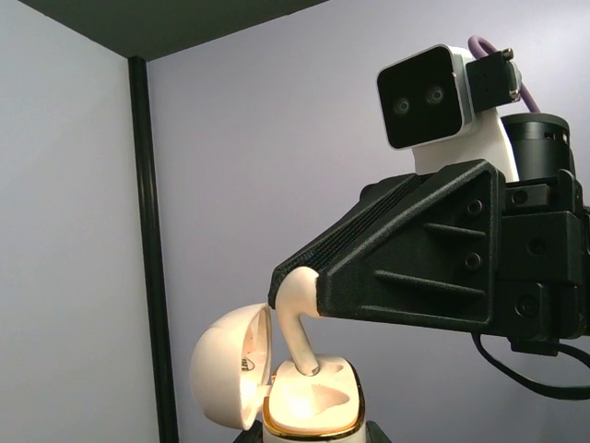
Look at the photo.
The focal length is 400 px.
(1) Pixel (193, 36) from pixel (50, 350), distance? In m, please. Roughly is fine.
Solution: 0.67 meters
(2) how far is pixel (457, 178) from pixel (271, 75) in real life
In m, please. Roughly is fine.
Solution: 0.71 meters
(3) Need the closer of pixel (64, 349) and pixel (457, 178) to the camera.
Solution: pixel (457, 178)
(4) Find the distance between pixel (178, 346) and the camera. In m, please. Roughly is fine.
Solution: 0.86 meters
